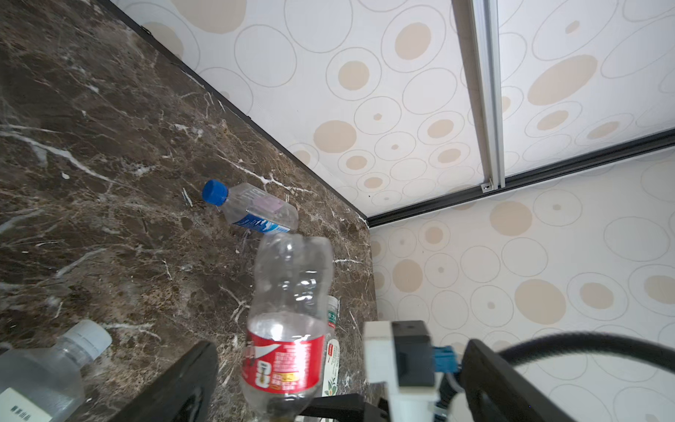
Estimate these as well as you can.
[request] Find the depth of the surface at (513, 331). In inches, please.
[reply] Looking through the camera, the surface at (513, 331) is about 25.7 inches away.
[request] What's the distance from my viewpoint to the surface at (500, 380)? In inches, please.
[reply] The range from the camera to the surface at (500, 380) is 2.8 inches.
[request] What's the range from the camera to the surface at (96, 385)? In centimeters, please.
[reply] The surface at (96, 385) has a depth from the camera of 22.6 centimeters.
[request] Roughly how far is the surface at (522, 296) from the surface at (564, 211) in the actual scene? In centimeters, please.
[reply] The surface at (564, 211) lies at a distance from the surface at (522, 296) of about 24.8 centimeters.
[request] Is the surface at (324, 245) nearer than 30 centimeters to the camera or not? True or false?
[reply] True
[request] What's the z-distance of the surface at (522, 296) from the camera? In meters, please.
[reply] The surface at (522, 296) lies at roughly 0.665 meters from the camera.
